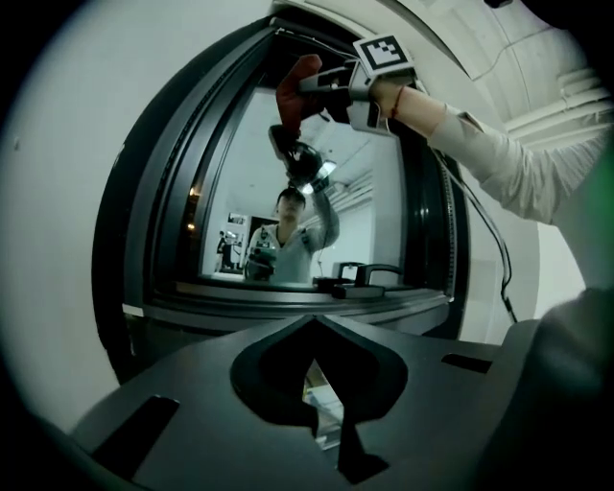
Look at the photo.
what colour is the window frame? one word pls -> Black
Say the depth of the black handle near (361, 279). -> About 259 millimetres
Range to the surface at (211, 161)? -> About 242 millimetres
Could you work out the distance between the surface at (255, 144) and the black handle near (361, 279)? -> About 2657 millimetres
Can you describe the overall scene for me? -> A wide-angle view shows a dark-framed window or glass panel set in a pale wall, with a person reflected in it. An arm in a light sleeve reaches in from the right, with a gripper device carrying a square black-and-white marker. Part of another dark gripper fills the bottom of the view.
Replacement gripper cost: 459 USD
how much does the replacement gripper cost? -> The replacement gripper costs 459 USD.
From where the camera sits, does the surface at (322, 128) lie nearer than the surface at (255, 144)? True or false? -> True
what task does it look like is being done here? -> Someone seems to be wiping the glass with a reddish cloth held in a gripper.
